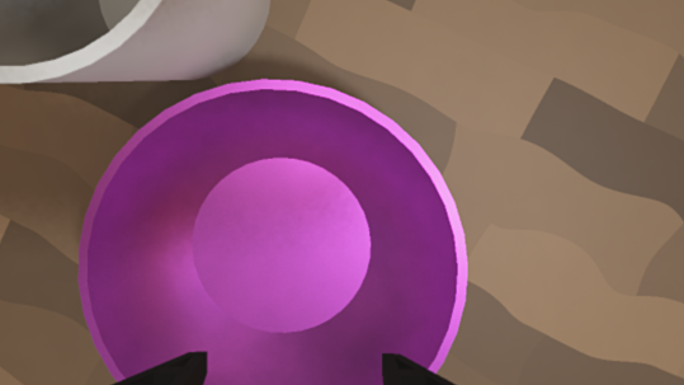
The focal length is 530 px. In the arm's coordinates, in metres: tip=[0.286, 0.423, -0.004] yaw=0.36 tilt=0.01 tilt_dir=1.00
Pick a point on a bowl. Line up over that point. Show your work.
Bowl: at (273, 253)
Going straight down, the gripper lands at: (309, 251)
Offset right in the image ≈ -0.014 m
Offset up in the image ≈ -0.001 m
Image right, in the arm's axes = (cos(yaw), sin(yaw)) = (cos(0.36), sin(0.36)) = (0.936, 0.352)
Image up, in the arm's axes = (-sin(yaw), cos(yaw)) = (-0.352, 0.936)
Move = offset right · image right + offset up · image up = -0.014 · (0.936, 0.352) + (-0.001) · (-0.352, 0.936) = (-0.013, -0.006) m
Goal = tip + move = (0.286, 0.423) + (-0.013, -0.006) = (0.273, 0.417) m
Distance to move = √((-0.013)² + (-0.006)²) = 0.014 m
Lined up before moving (within 0.02 m)? 0.014 < 0.02, so yes
